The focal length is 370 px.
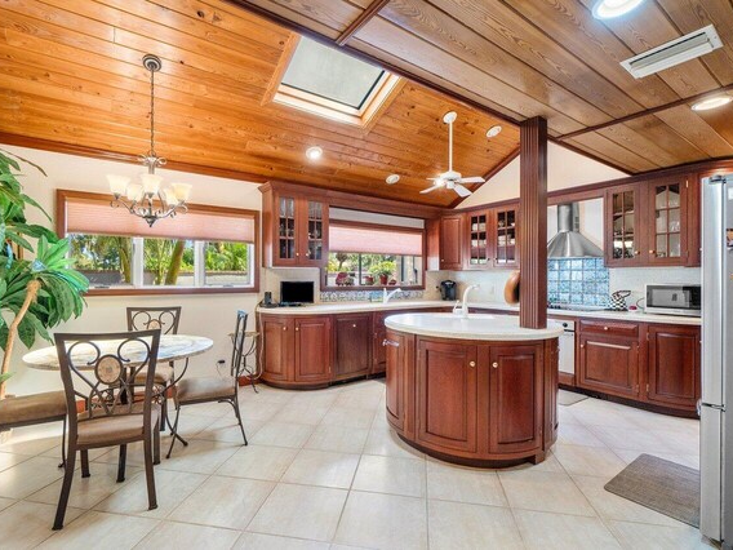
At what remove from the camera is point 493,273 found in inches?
221

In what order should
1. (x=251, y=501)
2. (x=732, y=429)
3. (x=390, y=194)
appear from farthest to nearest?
(x=390, y=194), (x=251, y=501), (x=732, y=429)

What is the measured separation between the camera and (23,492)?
220cm

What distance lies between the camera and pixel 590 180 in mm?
4552

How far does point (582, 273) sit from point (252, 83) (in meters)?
4.42

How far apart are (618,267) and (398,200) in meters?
2.92

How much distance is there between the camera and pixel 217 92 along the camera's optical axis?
3.26 metres

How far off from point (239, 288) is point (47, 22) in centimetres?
277

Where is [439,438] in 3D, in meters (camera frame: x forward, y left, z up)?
(2.62, -0.51, -1.15)

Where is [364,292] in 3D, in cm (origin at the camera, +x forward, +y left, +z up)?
(547, 4, -26)

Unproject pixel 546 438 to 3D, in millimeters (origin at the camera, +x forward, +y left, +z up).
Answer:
(2622, -1259, -1145)

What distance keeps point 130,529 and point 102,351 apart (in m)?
1.14

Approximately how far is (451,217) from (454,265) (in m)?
0.76

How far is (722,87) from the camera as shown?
7.69 feet

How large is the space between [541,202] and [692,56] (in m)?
1.10

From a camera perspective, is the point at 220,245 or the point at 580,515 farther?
the point at 220,245

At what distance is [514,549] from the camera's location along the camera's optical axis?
1805 millimetres

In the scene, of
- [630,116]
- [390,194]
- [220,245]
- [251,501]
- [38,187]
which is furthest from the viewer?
[390,194]

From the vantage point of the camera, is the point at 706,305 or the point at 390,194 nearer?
the point at 706,305

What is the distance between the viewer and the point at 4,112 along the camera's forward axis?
303 centimetres

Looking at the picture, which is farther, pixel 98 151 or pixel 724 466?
pixel 98 151

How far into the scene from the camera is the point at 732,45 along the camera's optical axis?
195 centimetres

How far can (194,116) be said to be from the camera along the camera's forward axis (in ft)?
11.4
